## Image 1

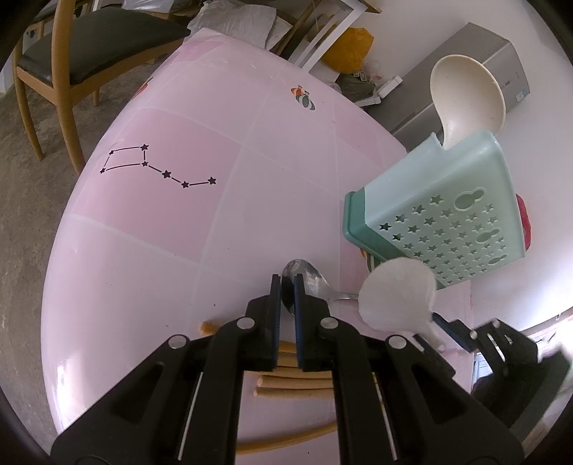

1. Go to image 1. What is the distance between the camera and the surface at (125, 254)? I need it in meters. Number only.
0.090
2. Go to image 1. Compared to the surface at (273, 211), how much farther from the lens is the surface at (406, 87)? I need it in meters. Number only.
1.308
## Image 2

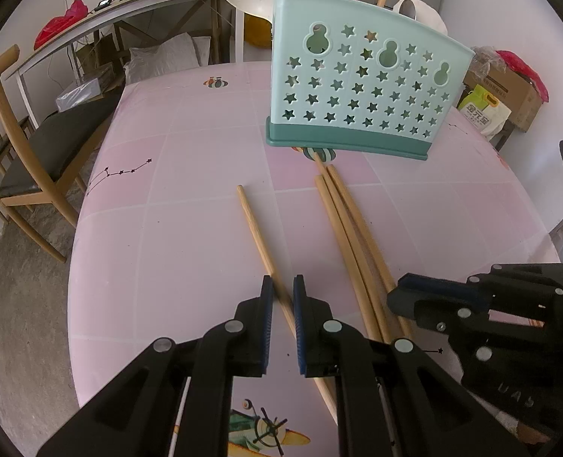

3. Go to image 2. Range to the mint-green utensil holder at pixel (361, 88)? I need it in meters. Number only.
0.162
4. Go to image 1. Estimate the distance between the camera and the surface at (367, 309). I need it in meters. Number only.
0.144
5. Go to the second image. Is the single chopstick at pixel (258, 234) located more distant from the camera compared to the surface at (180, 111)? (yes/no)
no
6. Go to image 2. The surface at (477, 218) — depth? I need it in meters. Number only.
0.184
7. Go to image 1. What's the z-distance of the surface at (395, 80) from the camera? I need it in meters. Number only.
1.467
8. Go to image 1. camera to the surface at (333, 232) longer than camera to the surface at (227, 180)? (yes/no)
yes
